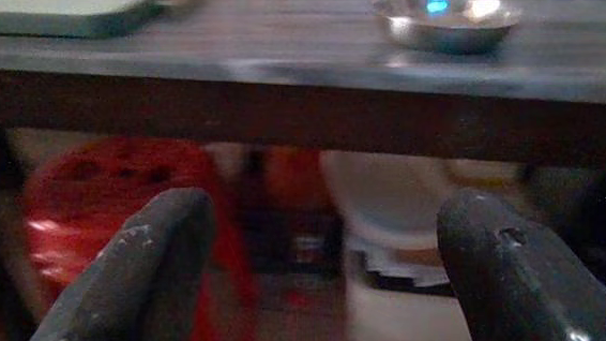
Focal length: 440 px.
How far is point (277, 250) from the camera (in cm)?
103.1
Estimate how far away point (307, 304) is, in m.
1.01
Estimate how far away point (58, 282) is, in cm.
60.6
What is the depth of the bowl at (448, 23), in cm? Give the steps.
Real size ≈ 12.1 cm
Opposite edges: (377, 17), (511, 29)
Size in pixels = √((511 − 377)² + (29 − 17)²) = 135 px
Distance = focal length × real size ÷ size in pixels = 440 × 12.1 ÷ 135 = 39.4 cm
